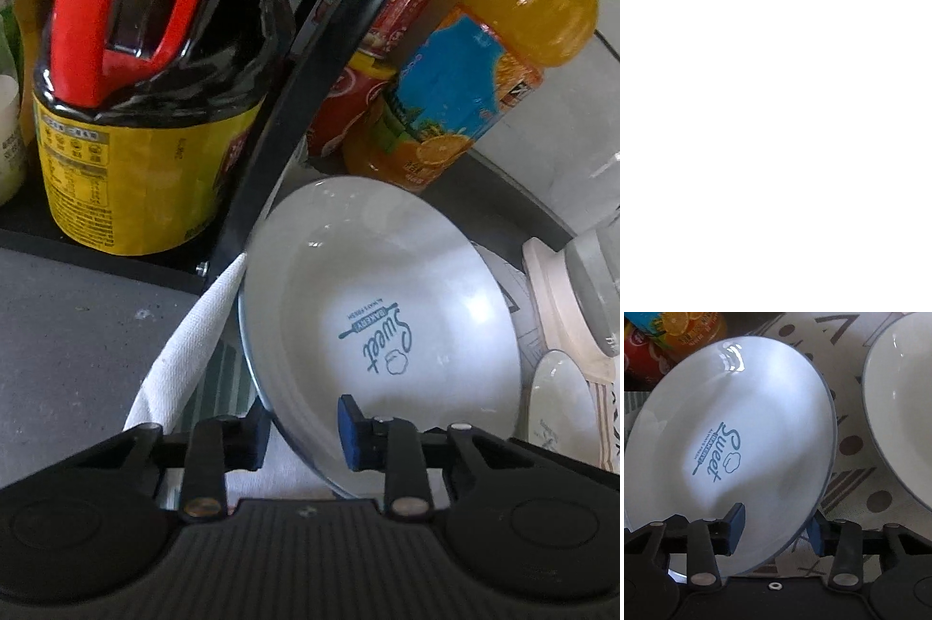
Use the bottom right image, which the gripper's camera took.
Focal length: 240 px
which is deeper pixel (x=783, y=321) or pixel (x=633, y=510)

Pixel (x=783, y=321).

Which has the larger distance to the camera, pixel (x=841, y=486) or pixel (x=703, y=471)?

Pixel (x=703, y=471).

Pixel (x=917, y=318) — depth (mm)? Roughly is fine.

140 millimeters.

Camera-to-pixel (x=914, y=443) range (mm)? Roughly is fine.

148 millimeters.

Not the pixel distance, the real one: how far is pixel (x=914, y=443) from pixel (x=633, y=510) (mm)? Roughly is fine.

234 millimeters.

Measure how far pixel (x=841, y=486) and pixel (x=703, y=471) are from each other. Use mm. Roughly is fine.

119 millimeters.

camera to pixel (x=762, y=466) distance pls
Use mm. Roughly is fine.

186 millimeters.

